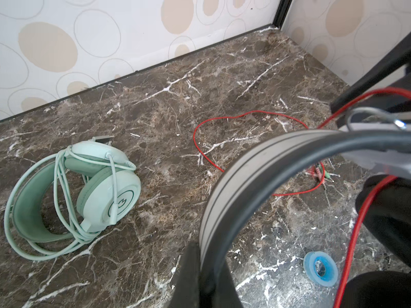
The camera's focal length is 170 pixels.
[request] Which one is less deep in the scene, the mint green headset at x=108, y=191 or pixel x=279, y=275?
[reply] The mint green headset at x=108, y=191.
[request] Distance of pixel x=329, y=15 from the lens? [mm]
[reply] 565mm.
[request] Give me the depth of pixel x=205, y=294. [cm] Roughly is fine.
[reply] 6cm.
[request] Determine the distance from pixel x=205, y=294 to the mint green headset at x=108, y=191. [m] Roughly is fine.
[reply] 0.25m.
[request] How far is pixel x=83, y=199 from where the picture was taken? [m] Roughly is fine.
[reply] 0.26m.
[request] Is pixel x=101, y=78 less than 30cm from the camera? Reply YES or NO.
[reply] NO.
